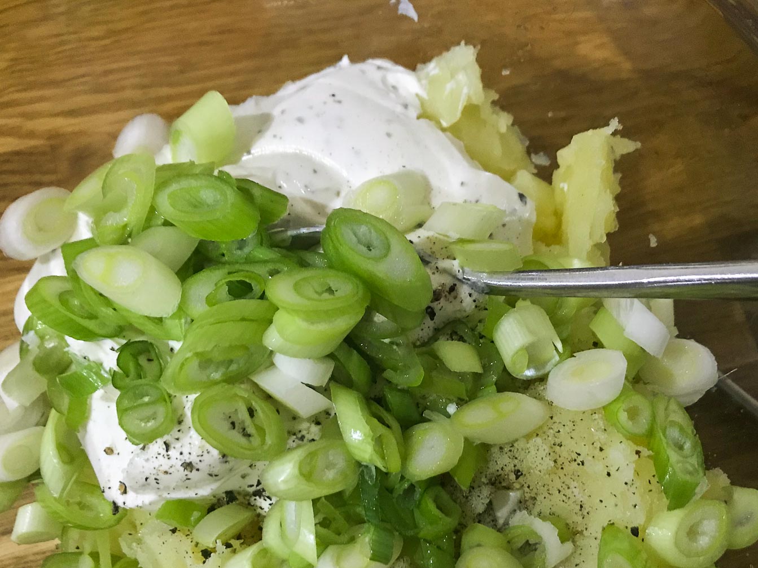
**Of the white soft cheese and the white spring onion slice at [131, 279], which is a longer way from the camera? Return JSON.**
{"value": "white soft cheese"}

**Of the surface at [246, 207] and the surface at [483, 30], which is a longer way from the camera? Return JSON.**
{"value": "surface at [483, 30]"}

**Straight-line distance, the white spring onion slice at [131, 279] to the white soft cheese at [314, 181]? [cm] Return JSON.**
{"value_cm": 4.9}

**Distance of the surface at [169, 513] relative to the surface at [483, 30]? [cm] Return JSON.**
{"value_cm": 14.7}

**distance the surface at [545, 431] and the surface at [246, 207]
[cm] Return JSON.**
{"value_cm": 7.5}

